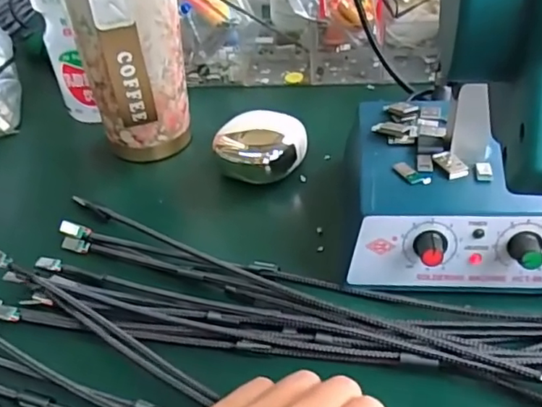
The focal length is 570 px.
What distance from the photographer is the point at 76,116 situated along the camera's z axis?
19.71 inches

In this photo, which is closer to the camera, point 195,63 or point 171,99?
point 171,99

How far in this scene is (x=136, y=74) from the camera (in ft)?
1.252

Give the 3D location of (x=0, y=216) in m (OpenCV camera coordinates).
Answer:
(-0.250, 0.012, 0.528)

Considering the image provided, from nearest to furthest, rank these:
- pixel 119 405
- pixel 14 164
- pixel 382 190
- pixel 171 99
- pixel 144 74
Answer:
pixel 119 405 < pixel 382 190 < pixel 144 74 < pixel 171 99 < pixel 14 164

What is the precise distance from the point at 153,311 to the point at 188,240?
0.527ft

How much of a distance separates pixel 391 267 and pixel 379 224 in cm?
2.7

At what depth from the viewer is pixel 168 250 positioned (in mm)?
352

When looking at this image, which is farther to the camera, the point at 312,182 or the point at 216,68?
the point at 216,68

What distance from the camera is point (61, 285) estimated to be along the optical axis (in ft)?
1.102

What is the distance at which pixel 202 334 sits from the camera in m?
0.301

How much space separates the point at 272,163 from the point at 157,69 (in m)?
0.104

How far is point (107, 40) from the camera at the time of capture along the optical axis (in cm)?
36.8

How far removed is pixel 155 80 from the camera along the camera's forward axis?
404 millimetres

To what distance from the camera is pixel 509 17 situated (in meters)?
0.135

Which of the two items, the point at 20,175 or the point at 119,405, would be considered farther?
the point at 20,175

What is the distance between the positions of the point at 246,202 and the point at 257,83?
0.152 metres

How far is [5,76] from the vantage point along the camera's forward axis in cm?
50.4

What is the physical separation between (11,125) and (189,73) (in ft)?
0.542

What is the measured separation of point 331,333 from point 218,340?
0.193ft

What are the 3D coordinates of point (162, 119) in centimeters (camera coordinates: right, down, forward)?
(-8.1, -6.2, 42.6)

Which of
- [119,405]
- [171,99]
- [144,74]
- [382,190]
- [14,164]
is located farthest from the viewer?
[14,164]

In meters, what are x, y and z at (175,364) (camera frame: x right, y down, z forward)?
(-0.048, 0.081, 0.288)
